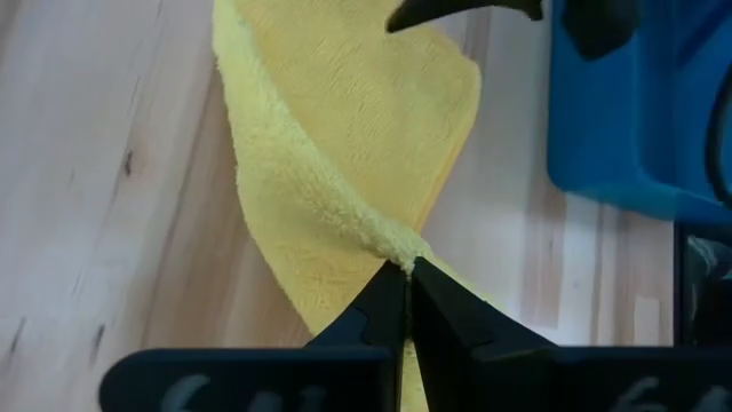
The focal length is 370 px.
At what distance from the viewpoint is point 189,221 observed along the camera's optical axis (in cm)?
17.2

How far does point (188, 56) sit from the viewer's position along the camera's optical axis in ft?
0.591

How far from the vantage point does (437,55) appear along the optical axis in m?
0.235

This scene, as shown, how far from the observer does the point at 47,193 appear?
0.151 meters

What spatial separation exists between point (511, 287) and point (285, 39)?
0.679 ft

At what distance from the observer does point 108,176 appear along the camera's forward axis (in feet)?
0.527

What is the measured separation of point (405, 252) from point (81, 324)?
0.465ft

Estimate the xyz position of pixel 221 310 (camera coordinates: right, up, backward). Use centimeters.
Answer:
(-7.0, -4.7, -17.3)

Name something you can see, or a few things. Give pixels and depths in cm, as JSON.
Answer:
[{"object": "yellow towel", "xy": [395, 250], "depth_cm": 10.3}]

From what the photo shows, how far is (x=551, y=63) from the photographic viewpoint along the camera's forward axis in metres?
0.288

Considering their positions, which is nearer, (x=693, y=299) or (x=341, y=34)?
(x=341, y=34)

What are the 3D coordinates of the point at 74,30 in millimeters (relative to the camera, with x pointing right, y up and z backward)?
(-130, 79, -162)

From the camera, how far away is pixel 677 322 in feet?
1.055

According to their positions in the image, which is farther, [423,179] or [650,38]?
[650,38]

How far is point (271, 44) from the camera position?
0.637ft

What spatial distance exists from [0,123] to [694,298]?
498mm

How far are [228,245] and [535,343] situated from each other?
152mm

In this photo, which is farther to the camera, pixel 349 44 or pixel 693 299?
pixel 693 299
